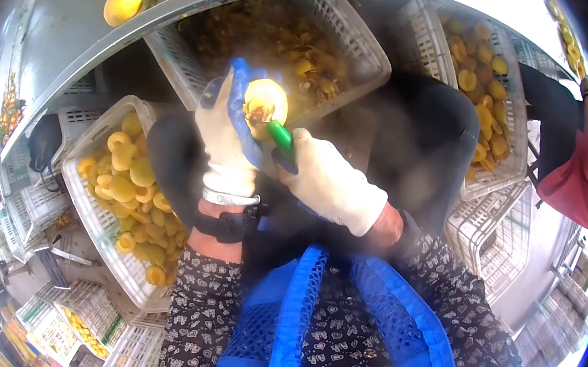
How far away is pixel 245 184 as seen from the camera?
0.756 feet

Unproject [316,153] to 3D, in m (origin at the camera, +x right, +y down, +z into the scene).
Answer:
(0.022, -0.029, 0.219)

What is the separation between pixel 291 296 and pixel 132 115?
465mm

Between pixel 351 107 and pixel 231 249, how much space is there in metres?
0.529

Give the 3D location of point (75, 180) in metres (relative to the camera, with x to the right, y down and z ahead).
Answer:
(-0.607, -0.021, 0.399)

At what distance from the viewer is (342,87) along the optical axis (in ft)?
1.633

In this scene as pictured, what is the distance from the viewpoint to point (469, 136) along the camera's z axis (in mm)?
207

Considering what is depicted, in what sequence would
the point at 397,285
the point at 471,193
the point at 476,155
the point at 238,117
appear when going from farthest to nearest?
the point at 476,155 > the point at 471,193 > the point at 238,117 > the point at 397,285

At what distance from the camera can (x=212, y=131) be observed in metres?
0.208

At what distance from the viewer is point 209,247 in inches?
8.90

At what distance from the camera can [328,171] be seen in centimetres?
21.6

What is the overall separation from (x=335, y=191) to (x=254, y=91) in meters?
0.134

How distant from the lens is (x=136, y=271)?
537 mm

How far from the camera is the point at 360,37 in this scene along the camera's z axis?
343mm

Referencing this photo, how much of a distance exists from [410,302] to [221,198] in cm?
19.9

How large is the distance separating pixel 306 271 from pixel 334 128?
51.1 centimetres

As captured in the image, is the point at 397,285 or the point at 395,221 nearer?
the point at 397,285

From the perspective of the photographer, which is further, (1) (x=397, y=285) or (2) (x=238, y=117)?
(2) (x=238, y=117)

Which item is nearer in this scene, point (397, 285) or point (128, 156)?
point (397, 285)

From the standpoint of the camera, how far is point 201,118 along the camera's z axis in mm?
213

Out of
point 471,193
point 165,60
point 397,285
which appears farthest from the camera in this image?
point 471,193

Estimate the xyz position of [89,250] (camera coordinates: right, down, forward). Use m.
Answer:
(-0.985, 0.310, 0.698)

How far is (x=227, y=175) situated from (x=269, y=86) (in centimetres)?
10.6
